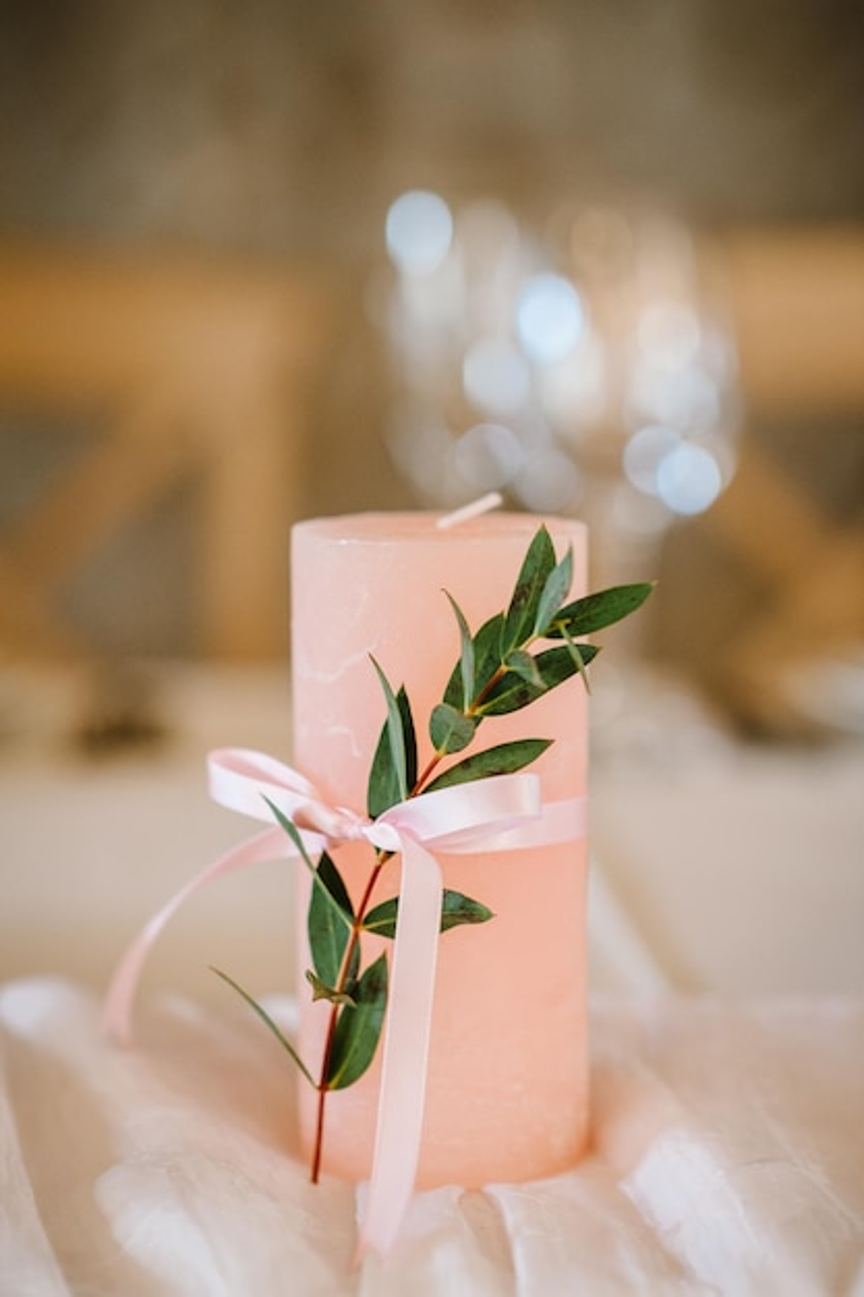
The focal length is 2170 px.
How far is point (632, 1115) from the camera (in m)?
0.556
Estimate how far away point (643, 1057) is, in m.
0.597
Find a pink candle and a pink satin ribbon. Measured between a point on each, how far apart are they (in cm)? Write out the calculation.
Pink candle: pixel (529, 894), depth: about 53.3 cm
Pink satin ribbon: pixel (413, 931), depth: about 49.0 cm
Gap across the image: about 2.8 cm
Depth gap = 53.3 - 49.0 = 4.3 cm
Total distance = sqrt(gap across the image^2 + depth gap^2) = sqrt(2.8^2 + 4.3^2) = 5.1 cm
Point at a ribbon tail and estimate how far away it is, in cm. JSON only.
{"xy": [402, 1051], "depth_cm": 49.4}
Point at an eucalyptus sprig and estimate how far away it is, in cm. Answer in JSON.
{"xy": [394, 775], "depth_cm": 50.4}
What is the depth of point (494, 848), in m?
0.519
